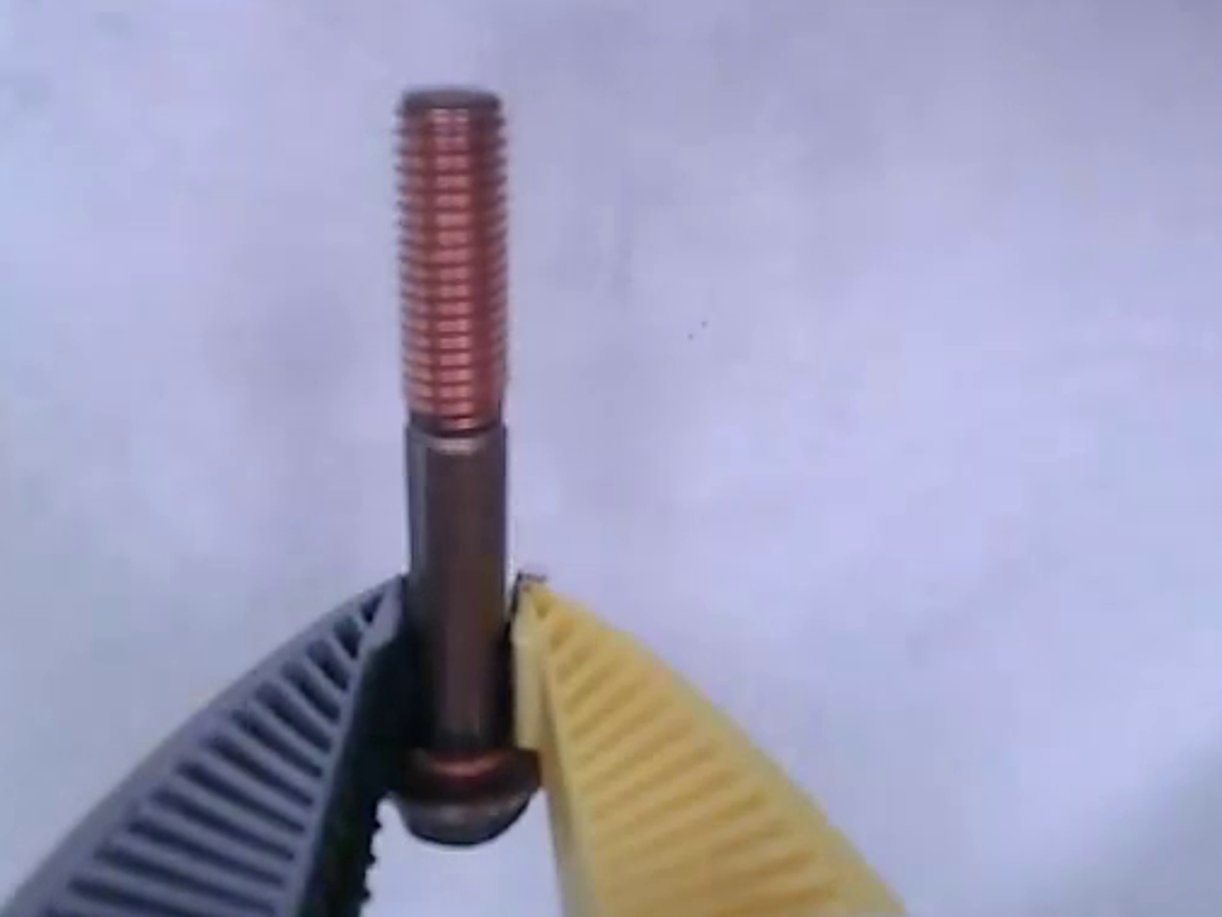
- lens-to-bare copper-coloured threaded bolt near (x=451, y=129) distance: 10.4cm
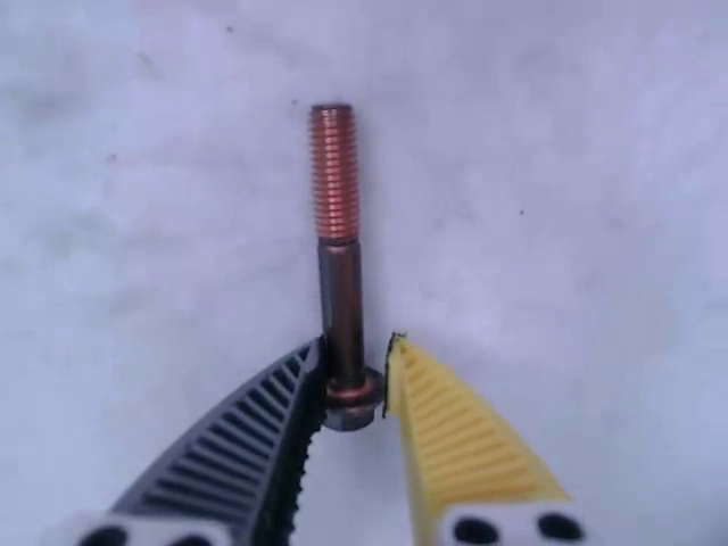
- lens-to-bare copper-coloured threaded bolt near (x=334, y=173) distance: 11.6cm
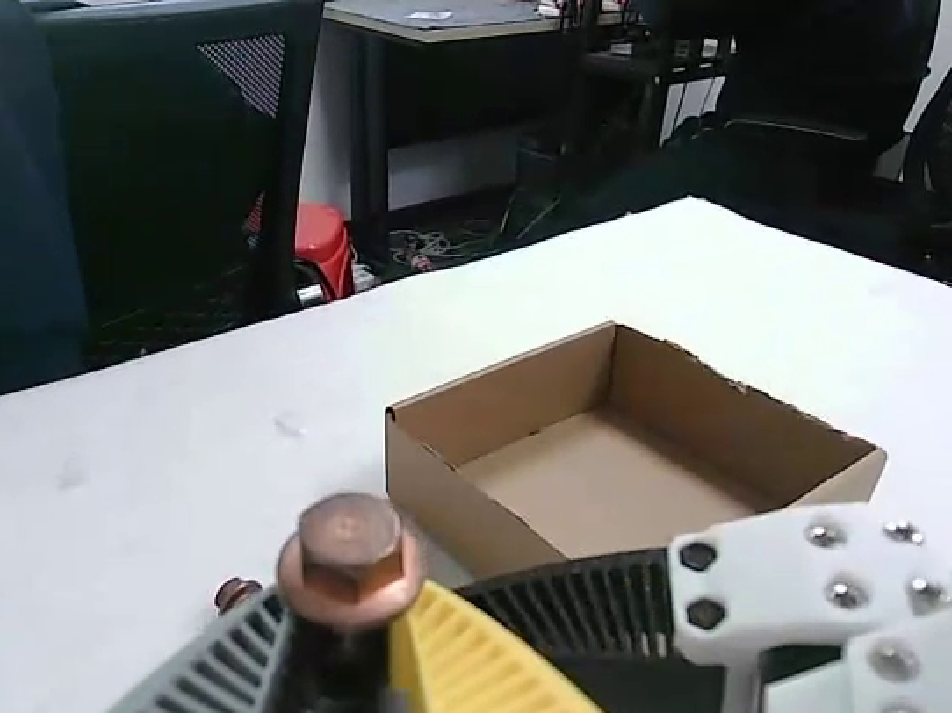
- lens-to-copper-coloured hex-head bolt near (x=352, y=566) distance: 11.1cm
